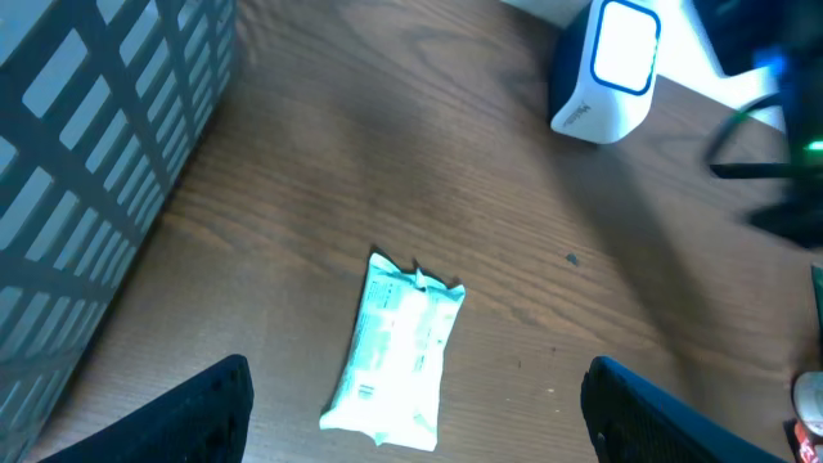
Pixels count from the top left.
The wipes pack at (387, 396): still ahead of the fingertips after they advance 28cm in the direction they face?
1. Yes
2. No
2.
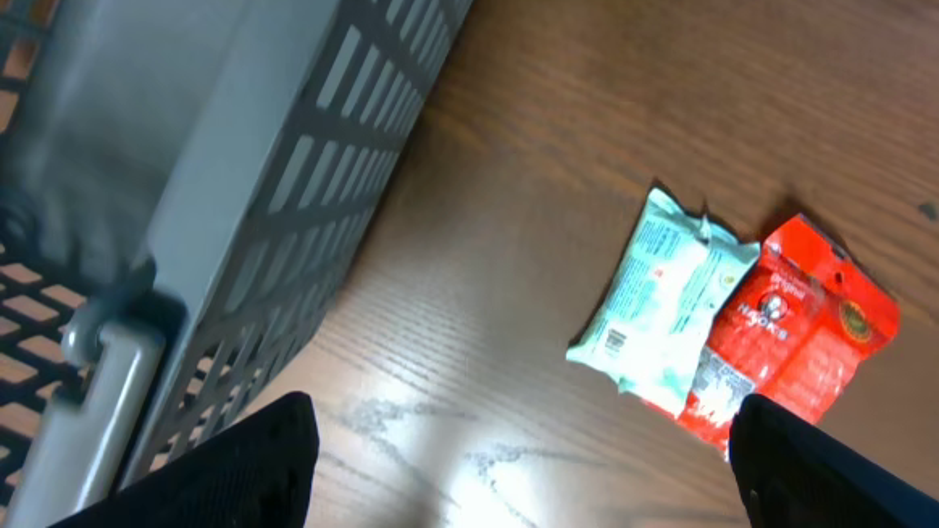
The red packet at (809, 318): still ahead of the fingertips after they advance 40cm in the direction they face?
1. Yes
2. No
2.
